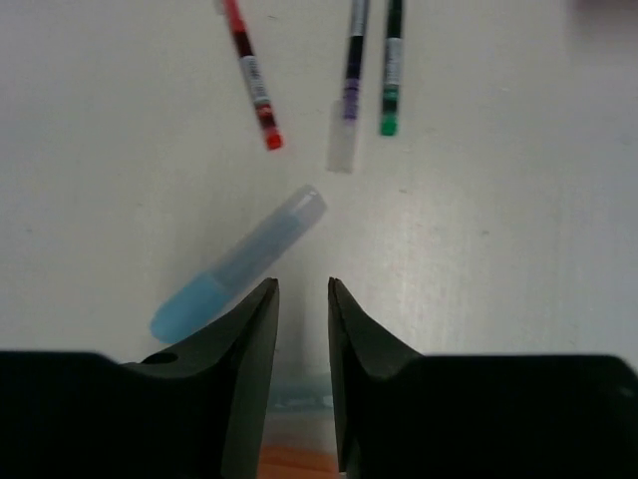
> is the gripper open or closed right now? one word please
open
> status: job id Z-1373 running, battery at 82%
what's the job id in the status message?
the job id is Z-1373.
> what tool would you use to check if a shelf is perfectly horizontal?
a spirit level
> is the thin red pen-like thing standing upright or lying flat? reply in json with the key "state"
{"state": "lying flat"}
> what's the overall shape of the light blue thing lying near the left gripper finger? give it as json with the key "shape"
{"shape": "cylinder"}
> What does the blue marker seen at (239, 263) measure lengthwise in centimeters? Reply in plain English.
12.6 cm, roughly.
